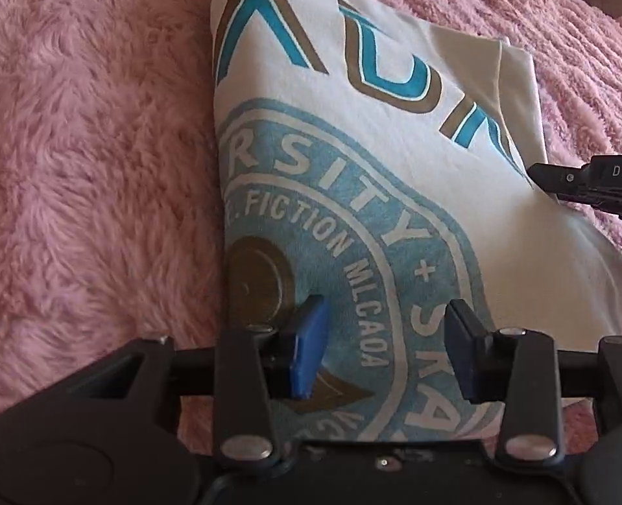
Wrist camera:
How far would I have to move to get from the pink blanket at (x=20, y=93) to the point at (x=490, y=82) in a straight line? approximately 29.6cm
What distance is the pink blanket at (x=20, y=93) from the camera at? approximately 18.0cm
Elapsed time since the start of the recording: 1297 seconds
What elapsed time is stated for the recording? The stated elapsed time is 1297 seconds.
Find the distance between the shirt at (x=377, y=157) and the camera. approximately 20.6cm
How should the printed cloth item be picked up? Pinch a folded edge and lift gently.
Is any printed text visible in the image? Yes, there is.
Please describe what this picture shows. A folded white fabric item with blue and brown printed lettering and a circular emblem lies on a fluffy pink surface, with black gripper parts visible in the foreground and at the right edge.
